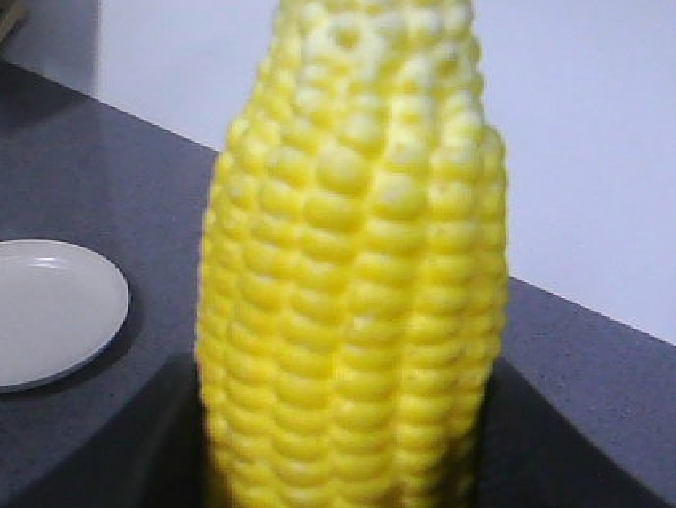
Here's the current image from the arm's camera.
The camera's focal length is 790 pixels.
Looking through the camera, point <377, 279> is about 90 mm away.
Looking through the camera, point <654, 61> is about 727 mm away.
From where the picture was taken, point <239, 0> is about 936 mm away.
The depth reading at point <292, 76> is 90 mm.
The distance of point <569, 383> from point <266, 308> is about 724 mm.
